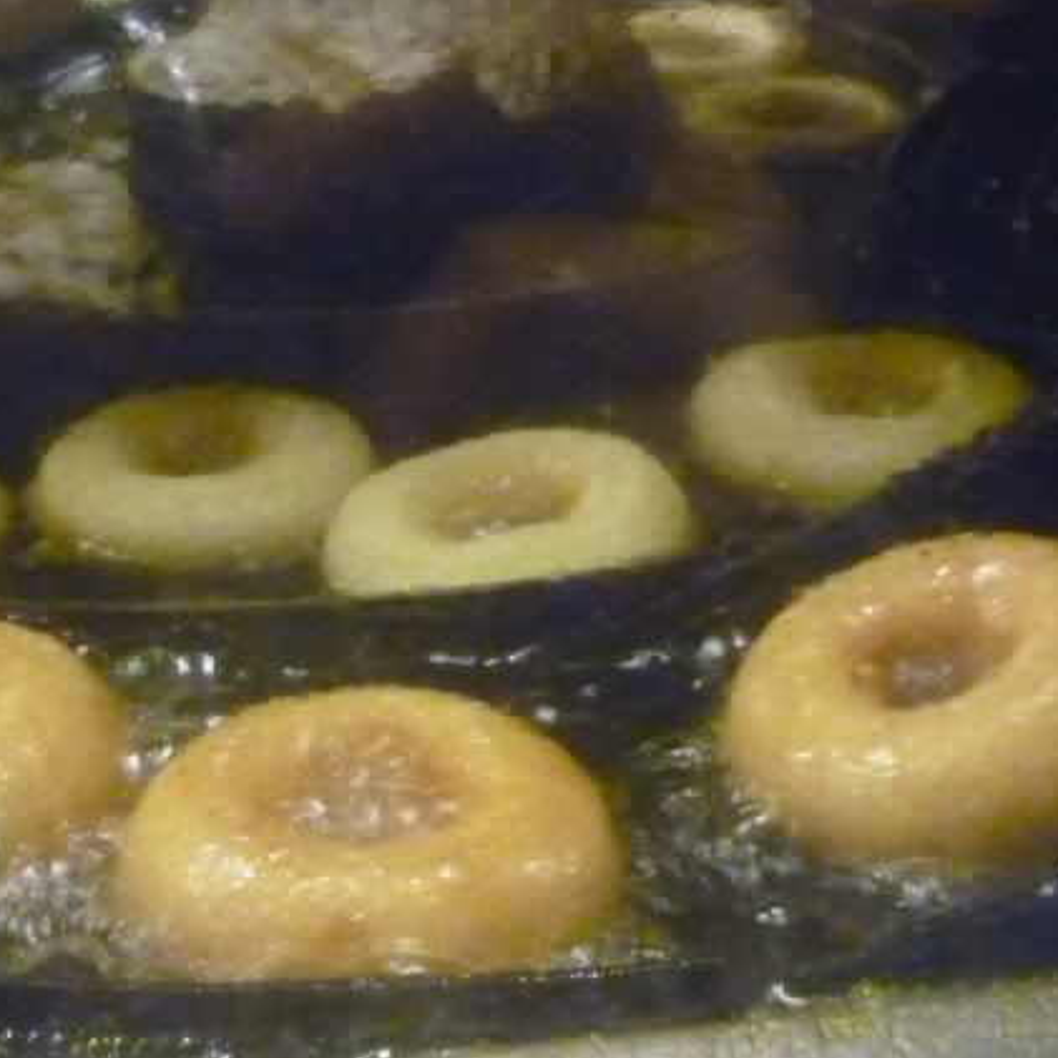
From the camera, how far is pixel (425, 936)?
The depth is 0.358 meters.
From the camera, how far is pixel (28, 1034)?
The depth is 0.347 meters.
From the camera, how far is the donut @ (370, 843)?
The depth is 0.368 meters.
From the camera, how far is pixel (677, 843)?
The depth is 0.381 meters.
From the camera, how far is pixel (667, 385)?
The depth is 0.475 meters.
